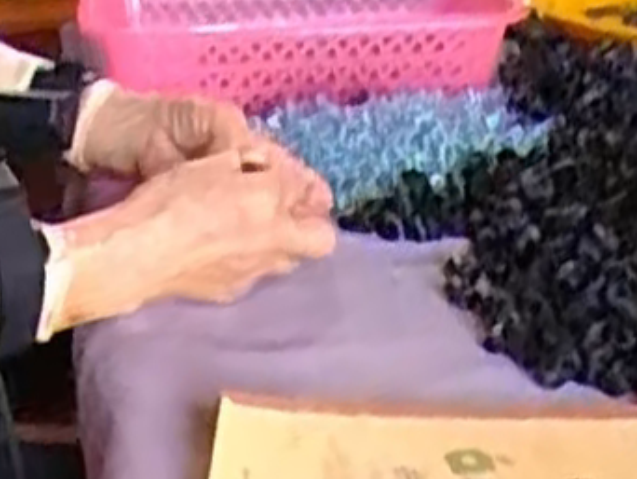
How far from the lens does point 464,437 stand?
0.555 meters

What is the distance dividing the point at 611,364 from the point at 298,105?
0.330m

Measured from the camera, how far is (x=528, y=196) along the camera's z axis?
73.2 cm

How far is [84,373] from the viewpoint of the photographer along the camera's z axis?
0.626 metres

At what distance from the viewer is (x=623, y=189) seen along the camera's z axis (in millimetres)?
706

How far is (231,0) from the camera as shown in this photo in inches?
38.10

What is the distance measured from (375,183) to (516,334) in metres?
0.174

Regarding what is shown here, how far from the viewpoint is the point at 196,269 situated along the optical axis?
2.109ft

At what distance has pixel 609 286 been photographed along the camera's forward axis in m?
0.643

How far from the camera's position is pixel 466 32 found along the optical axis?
89.0 centimetres

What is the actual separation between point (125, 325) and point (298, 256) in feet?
0.322

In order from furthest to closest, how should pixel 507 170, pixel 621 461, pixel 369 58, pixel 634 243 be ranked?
pixel 369 58
pixel 507 170
pixel 634 243
pixel 621 461

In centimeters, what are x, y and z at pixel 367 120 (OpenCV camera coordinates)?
(3.0, -7.3, 82.8)

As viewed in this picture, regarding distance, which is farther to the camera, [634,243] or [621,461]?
[634,243]

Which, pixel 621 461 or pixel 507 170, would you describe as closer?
pixel 621 461

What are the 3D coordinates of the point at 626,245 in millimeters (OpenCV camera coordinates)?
(149, 3, 659)

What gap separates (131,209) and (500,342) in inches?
7.21

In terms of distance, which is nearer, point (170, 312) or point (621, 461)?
point (621, 461)

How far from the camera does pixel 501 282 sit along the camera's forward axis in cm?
67.7

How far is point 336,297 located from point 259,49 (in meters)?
0.231

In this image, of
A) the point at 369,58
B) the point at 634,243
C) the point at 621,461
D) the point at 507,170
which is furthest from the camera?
the point at 369,58

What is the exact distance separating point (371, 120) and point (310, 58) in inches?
2.75

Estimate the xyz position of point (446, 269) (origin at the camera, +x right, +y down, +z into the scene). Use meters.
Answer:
(0.066, 0.015, 0.700)
